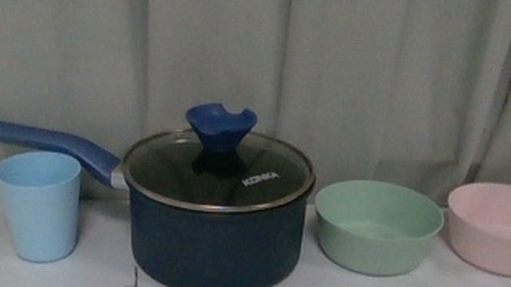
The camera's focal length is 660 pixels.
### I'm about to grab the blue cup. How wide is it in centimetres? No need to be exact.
6

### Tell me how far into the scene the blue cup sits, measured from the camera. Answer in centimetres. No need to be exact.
57

